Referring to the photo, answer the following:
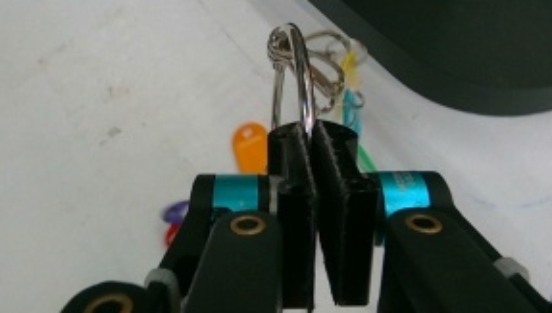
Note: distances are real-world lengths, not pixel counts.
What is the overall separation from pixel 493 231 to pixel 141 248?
0.604 ft

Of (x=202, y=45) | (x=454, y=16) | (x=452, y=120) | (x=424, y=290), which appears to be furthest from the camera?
(x=202, y=45)

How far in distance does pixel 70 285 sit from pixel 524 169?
0.824 feet

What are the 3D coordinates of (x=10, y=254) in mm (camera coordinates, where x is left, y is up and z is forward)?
(159, -59, 246)

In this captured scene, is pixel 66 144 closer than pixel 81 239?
No

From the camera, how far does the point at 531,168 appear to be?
21.7 cm

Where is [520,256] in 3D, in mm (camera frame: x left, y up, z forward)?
(-115, -47, 202)

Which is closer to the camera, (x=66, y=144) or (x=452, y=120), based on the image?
(x=452, y=120)

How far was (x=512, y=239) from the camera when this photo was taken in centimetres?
20.5

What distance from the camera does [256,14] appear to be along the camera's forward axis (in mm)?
287

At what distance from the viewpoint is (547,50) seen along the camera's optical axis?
0.239 metres

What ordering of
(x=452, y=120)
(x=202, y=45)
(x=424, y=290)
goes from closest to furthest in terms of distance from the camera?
(x=424, y=290)
(x=452, y=120)
(x=202, y=45)

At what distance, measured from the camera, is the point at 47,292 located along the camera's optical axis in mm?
233

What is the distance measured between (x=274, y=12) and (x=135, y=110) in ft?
0.378

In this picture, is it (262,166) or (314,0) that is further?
(314,0)

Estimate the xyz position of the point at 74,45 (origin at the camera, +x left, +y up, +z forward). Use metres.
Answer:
(0.152, 0.084, 0.307)

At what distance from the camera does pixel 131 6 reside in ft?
1.025

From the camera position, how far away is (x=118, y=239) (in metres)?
0.238

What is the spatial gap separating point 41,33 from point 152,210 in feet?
0.615

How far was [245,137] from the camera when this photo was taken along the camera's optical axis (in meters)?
0.249

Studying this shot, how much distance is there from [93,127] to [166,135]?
5.4 centimetres

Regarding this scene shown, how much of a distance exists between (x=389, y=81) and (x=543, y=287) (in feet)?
0.427

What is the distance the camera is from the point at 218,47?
0.924 ft
